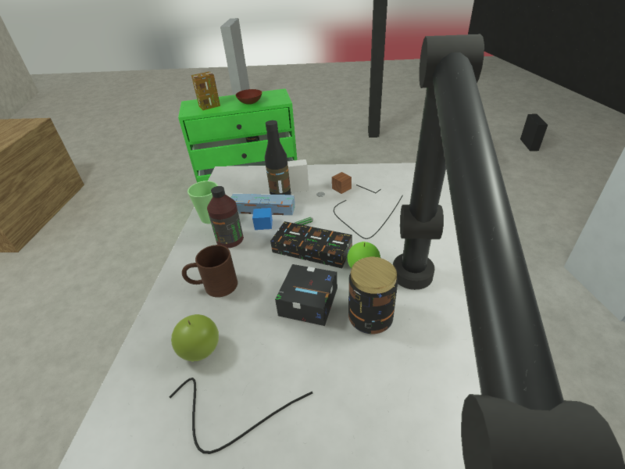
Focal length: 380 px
Query: Does point (208,335) or the cup near (201,201) sit farther from the camera?
Result: cup near (201,201)
Query: Estimate the camera's range to point (395,316). In millimeters, please.
Result: 749
Query: Guess how far the box near (312,244) is from the lens. In millimeters, please.
Result: 872
